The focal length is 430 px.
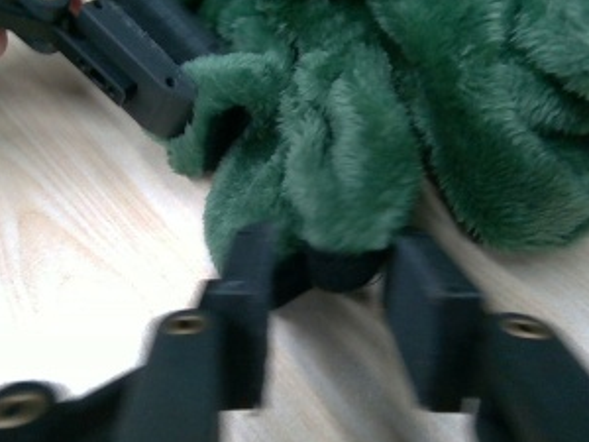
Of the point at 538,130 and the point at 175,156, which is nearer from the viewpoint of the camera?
the point at 538,130

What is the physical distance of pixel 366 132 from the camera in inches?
3.91

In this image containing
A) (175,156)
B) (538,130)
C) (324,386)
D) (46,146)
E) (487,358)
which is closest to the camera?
(487,358)

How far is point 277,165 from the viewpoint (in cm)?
9.7

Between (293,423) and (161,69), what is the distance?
102mm

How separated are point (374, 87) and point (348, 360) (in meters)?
0.069

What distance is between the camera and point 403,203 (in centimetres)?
8.2

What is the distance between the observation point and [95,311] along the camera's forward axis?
0.129m

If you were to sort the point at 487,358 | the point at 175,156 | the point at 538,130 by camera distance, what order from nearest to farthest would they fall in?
the point at 487,358
the point at 538,130
the point at 175,156

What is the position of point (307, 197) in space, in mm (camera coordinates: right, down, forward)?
(2, -5, 83)

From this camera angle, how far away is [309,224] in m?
0.084

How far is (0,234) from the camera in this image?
15.1 cm

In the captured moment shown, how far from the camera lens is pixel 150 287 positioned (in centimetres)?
13.0

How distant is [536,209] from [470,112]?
0.026 m

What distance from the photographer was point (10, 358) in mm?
125

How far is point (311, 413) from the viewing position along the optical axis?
0.345 ft

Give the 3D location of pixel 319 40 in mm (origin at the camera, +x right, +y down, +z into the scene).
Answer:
(7, -50, 119)

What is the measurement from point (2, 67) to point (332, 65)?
0.189 metres

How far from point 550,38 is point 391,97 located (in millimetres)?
34

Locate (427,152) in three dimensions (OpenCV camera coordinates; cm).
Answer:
(3.2, -1.7, 10.5)

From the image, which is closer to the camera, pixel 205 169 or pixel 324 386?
pixel 324 386

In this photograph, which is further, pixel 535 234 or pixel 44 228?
pixel 44 228
